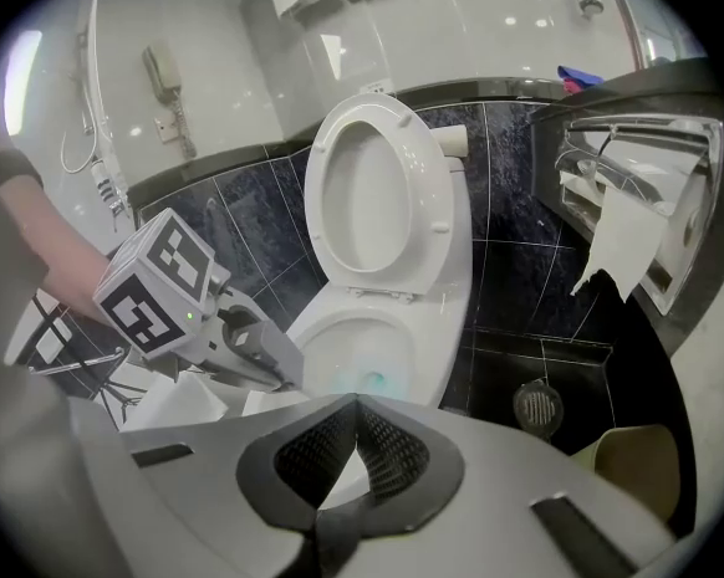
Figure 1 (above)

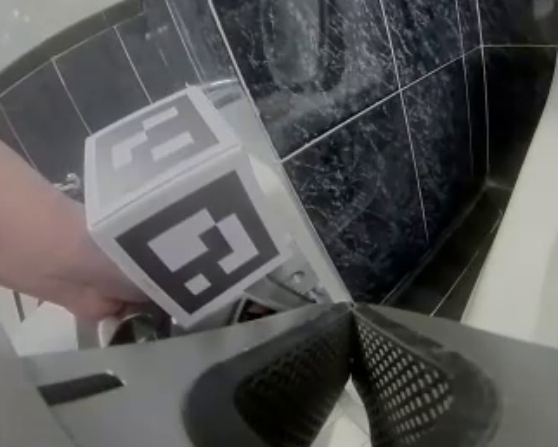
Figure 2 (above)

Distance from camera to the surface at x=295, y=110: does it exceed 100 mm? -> Yes.
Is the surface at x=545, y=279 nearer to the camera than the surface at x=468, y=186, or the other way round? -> The surface at x=545, y=279.
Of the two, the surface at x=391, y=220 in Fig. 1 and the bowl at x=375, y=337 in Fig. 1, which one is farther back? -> The bowl at x=375, y=337 in Fig. 1.
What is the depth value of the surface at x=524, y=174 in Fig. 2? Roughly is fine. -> Roughly 170 mm.
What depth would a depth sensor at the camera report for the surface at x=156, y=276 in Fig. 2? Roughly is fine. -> Roughly 109 mm.
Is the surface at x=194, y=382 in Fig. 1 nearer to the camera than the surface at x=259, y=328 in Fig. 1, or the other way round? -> The surface at x=259, y=328 in Fig. 1.
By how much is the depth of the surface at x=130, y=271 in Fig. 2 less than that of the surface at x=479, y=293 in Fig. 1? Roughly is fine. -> 550 mm.
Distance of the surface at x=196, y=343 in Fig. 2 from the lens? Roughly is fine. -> Roughly 82 mm.
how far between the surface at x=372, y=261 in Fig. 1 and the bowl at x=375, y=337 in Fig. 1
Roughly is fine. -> Roughly 211 mm.
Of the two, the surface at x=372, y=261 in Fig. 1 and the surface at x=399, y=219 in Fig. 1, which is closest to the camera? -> The surface at x=399, y=219 in Fig. 1.
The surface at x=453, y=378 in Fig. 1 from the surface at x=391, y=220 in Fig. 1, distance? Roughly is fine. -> Roughly 632 mm.
